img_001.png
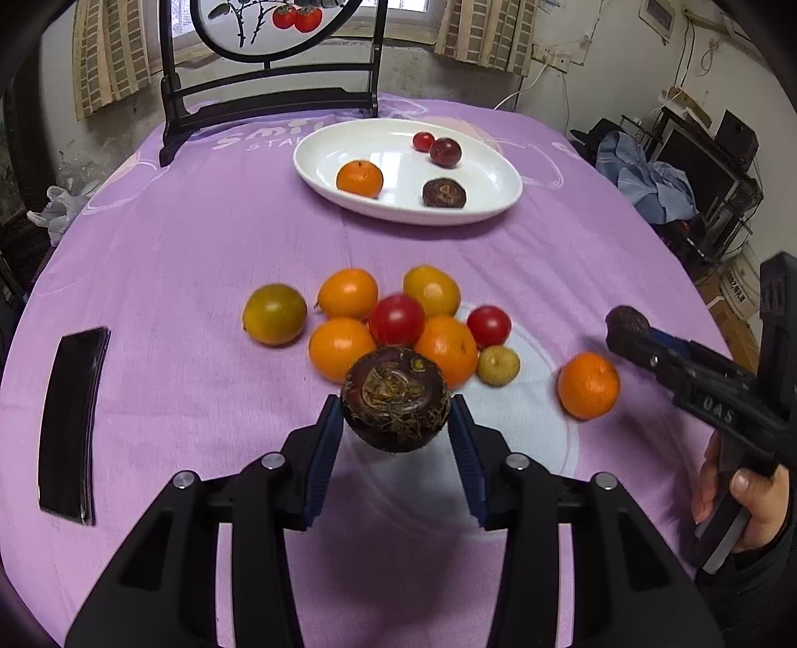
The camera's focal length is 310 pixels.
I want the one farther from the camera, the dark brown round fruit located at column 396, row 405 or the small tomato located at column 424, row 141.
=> small tomato
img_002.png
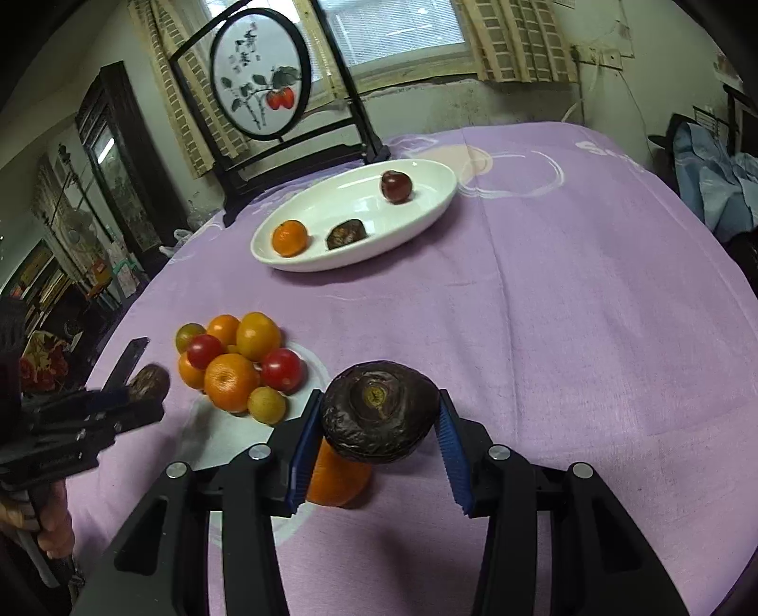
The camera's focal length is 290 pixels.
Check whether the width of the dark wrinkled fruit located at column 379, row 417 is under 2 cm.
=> no
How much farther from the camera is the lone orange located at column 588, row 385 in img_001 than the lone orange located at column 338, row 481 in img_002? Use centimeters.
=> 4.7
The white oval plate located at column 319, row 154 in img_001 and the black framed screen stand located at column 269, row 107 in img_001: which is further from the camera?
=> black framed screen stand
